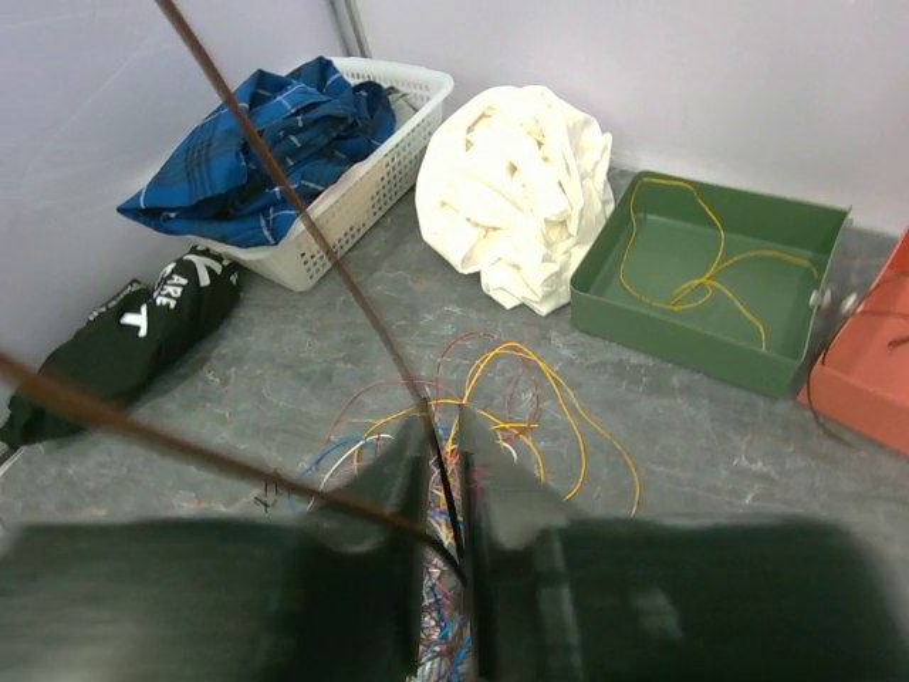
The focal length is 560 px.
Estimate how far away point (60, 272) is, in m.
0.631
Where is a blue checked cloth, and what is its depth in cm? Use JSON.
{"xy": [320, 124], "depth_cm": 54.6}
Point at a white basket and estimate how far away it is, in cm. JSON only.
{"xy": [367, 191], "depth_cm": 63.1}
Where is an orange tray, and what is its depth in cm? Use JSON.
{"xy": [859, 390], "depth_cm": 40.1}
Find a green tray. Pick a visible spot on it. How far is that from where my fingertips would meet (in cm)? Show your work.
Where the fingertips would meet: pixel (444, 420), depth ≈ 14.9 cm
Green tray: pixel (712, 340), depth ≈ 44.9 cm
Forward = object depth - fingertip depth = 44.9 - 14.9 = 30.0 cm
Right of the fingertips ≈ 21.4 cm
Down from the fingertips ≈ -2.2 cm
Distance = √(forward² + right² + down²) = √(30.0² + 21.4² + (-2.2)²) = 36.9 cm
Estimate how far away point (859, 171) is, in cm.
54.6
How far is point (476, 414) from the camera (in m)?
0.511
